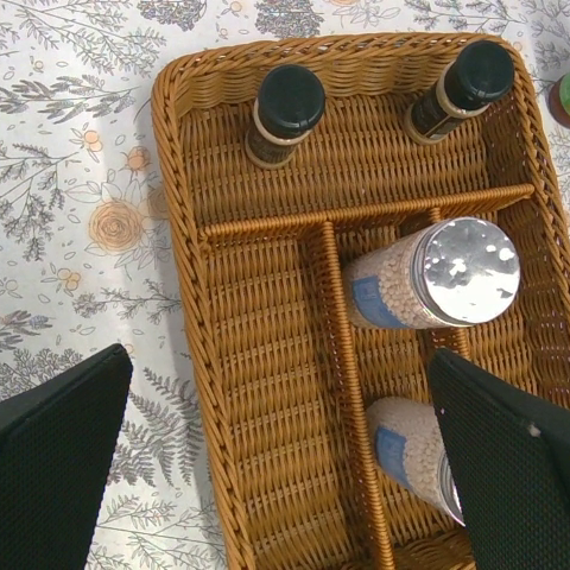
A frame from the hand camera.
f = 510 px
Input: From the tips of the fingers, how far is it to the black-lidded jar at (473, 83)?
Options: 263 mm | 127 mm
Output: 263 mm
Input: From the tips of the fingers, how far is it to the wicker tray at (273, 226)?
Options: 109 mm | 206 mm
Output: 206 mm
